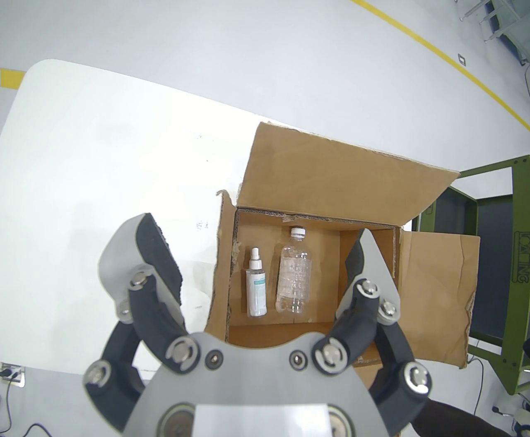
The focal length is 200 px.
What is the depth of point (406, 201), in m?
0.29
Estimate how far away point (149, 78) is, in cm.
95.8
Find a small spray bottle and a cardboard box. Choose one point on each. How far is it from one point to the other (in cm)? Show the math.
Small spray bottle: at (256, 290), depth ≈ 39.2 cm
Cardboard box: at (328, 187), depth ≈ 25.5 cm
Difference across the image ≈ 20.5 cm
Depth difference = 39.2 - 25.5 = 13.7 cm
Distance = √(difference across the image² + depth difference²) = √(20.5² + 13.7²) = 24.7 cm
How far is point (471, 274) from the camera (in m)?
0.30
